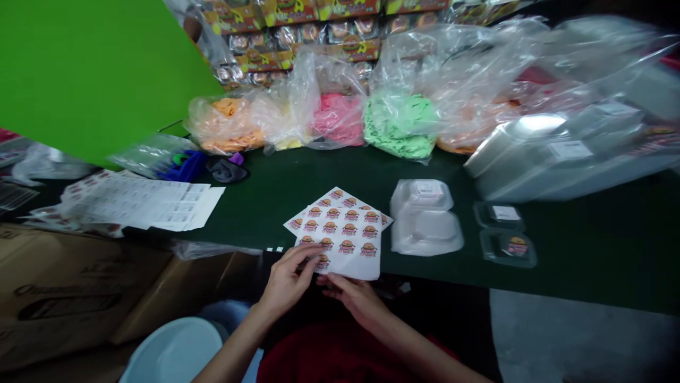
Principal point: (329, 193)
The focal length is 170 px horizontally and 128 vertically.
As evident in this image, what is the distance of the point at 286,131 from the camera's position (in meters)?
0.532

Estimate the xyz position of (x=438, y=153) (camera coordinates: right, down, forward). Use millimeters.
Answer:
(351, -173, 545)

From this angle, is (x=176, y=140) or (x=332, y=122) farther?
(x=176, y=140)

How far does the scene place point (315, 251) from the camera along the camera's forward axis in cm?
33.1

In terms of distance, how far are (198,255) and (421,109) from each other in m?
0.960

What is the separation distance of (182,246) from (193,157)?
1.471 ft

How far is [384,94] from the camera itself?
436 mm

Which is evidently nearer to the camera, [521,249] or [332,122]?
[521,249]

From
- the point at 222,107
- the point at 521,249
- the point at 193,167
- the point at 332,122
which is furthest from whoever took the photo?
the point at 222,107

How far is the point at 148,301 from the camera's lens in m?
0.532

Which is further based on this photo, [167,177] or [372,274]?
[167,177]

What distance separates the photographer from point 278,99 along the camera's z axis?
64.7 cm

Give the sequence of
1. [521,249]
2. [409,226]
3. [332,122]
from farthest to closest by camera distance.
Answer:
[332,122] → [521,249] → [409,226]

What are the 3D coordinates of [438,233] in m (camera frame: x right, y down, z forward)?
(0.161, 0.078, 0.252)

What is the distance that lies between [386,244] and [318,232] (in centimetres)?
16.0

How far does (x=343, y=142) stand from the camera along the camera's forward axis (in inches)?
22.36

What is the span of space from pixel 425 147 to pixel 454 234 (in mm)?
353

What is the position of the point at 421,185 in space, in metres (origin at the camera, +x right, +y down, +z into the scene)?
(0.167, -0.019, 0.307)

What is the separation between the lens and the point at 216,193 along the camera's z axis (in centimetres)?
52.0

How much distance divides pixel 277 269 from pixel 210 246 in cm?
52.1

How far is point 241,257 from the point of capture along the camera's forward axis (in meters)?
0.864

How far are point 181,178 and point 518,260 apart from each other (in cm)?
90.4

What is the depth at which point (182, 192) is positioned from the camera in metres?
0.505
